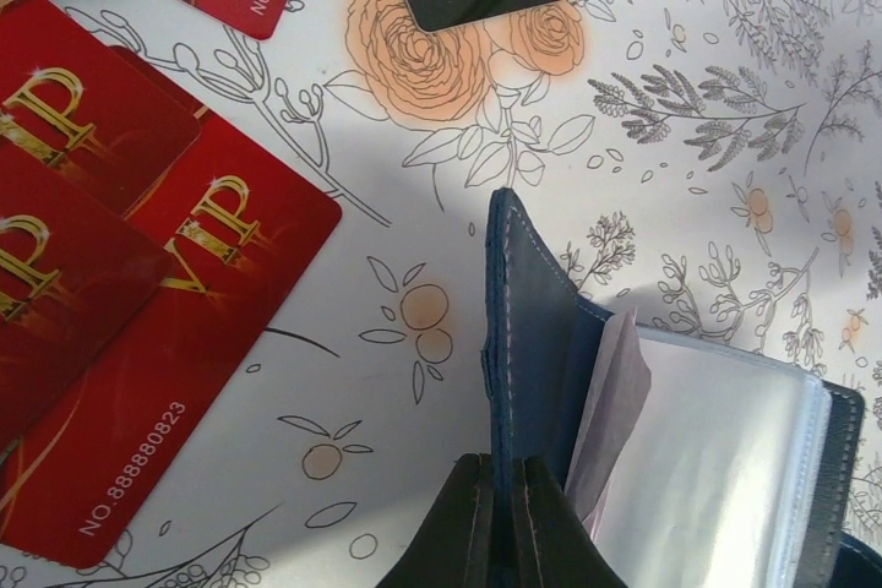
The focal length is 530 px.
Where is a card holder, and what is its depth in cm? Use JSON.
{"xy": [543, 321], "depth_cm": 10.6}
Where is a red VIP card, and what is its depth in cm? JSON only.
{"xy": [77, 109], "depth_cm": 9.7}
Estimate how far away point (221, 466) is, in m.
0.108
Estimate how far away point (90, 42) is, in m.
0.099
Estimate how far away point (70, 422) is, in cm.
9.6
